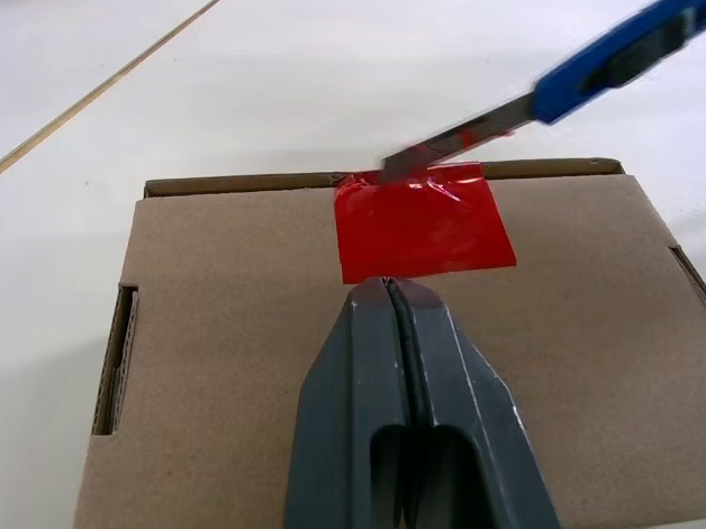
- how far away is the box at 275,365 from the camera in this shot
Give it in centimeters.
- About 9.6 centimeters from the camera.
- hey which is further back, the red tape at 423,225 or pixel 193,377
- The red tape at 423,225 lies farther out.
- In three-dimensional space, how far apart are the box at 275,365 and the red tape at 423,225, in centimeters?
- ~5.4 centimeters
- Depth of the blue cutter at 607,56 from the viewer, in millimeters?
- It's about 104 millimeters away.
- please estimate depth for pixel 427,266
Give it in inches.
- Roughly 4.5 inches from the viewpoint.
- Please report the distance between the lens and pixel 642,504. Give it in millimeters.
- About 82 millimeters from the camera.
